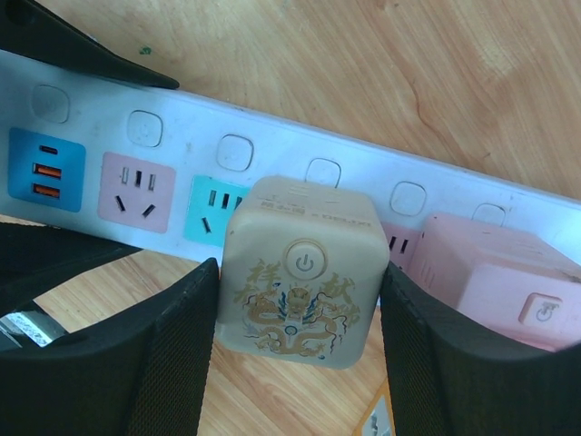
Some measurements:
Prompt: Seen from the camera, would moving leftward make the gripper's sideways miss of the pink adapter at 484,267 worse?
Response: yes

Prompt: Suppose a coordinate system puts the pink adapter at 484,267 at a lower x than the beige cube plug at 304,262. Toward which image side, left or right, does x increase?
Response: left

